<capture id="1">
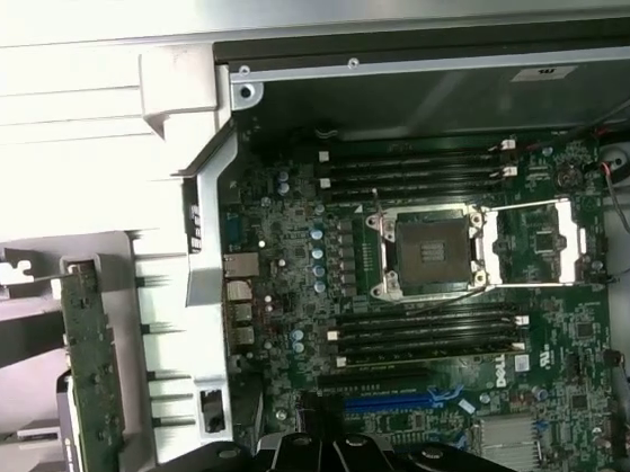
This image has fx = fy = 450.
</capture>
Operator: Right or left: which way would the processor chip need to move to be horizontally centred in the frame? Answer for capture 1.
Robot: Left.
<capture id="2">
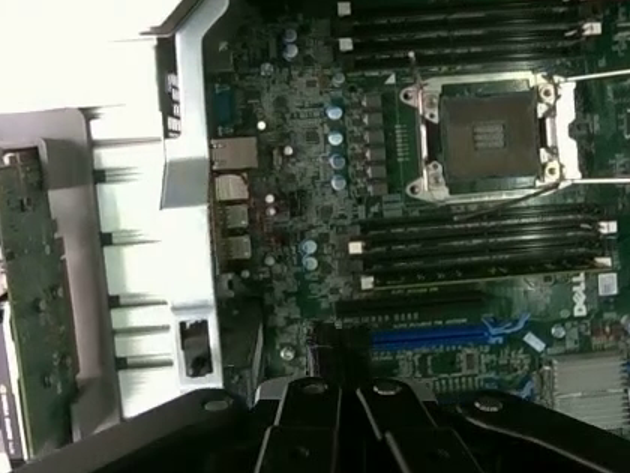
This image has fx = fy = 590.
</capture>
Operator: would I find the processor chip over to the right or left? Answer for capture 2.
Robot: Right.
